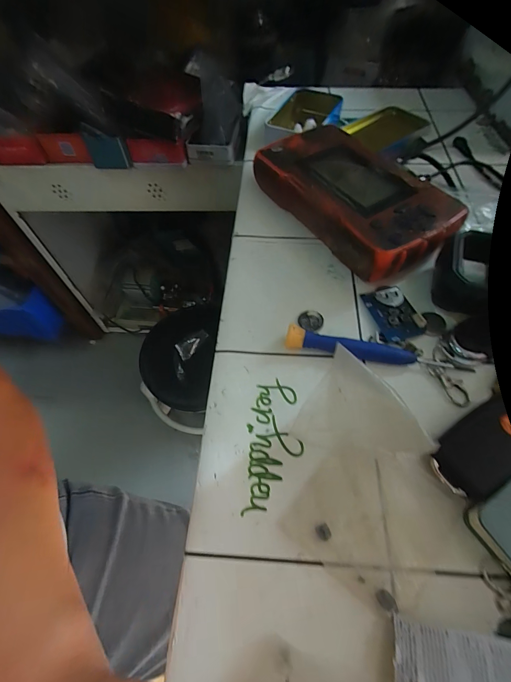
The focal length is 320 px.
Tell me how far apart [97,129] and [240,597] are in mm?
683

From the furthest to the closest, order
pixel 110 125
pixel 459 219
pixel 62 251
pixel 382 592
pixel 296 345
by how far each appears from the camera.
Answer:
pixel 62 251 → pixel 110 125 → pixel 459 219 → pixel 296 345 → pixel 382 592

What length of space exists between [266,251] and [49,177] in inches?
23.03

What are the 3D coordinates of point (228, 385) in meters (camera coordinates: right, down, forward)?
(-0.018, 0.029, 0.212)

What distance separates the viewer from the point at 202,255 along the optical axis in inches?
37.40

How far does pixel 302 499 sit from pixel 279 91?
49.7cm

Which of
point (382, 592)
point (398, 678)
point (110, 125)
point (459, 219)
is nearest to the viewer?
point (398, 678)

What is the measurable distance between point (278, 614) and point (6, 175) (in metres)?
0.82

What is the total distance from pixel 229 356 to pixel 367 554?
0.14 metres

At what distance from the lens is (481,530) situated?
0.537 feet

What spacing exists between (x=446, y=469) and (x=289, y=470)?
84mm

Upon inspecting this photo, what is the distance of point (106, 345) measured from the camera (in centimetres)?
109.2

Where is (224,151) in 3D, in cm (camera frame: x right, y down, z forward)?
(-5.4, -33.2, 56.0)

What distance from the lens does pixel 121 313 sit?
1.04 m

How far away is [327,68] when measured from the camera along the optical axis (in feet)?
1.83

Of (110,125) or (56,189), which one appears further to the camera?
(56,189)

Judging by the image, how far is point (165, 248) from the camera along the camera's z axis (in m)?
1.00

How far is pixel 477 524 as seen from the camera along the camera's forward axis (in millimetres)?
165

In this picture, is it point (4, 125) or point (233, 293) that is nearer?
point (233, 293)

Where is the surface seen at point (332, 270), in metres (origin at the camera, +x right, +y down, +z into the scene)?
(0.064, -0.059, 0.265)

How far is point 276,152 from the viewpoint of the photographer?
0.971 feet

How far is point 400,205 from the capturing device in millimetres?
248

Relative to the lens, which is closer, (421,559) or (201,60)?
(421,559)
